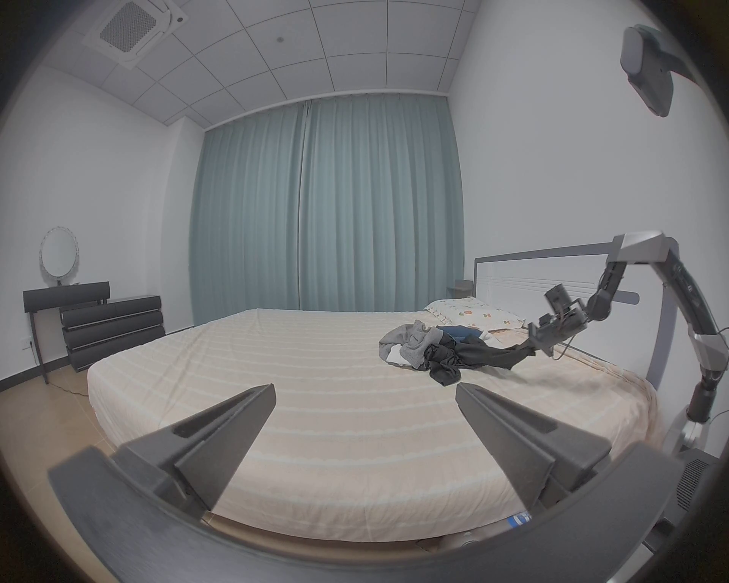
**What's the range from the camera to the spot at pixel (443, 241) (feet)? Round it. Just the number.**
6

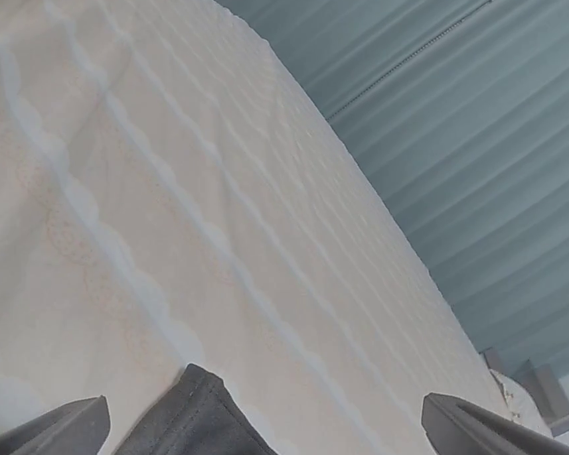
**What's the range from the camera to the spot at pixel (357, 323) (feet)? Round it. Just the number.**
1

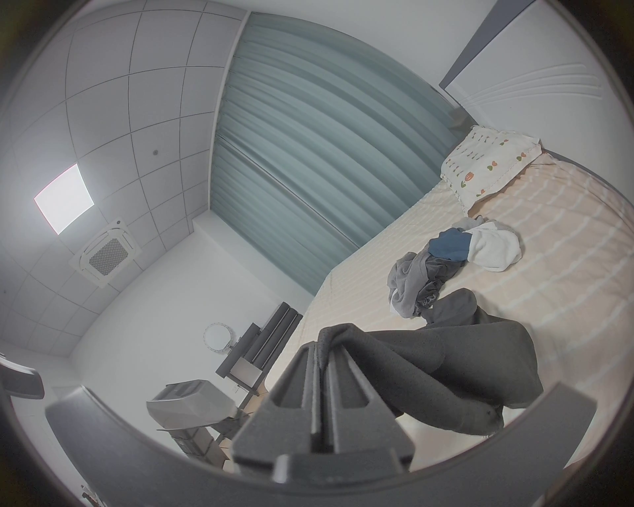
**What's the range from the camera to the spot at pixel (431, 148) (feet)? Round it. Just the number.**
4

